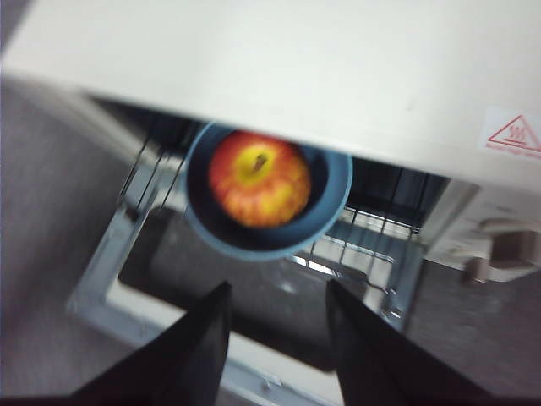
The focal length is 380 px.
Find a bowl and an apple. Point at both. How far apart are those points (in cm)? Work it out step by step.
Bowl: at (239, 241), depth ~ 25.9 cm
Apple: at (259, 182), depth ~ 24.5 cm
Difference in the image plane ~ 4.2 cm
Depth difference = 25.9 - 24.5 = 1.4 cm
Straight-line distance = sqrt(difference in the image plane**2 + depth difference**2) = sqrt(4.2**2 + 1.4**2) = 4.4 cm
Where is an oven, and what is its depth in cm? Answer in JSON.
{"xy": [440, 134], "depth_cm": 16.4}
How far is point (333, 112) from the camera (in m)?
0.179
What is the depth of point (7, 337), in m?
0.403
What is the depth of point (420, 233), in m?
0.282
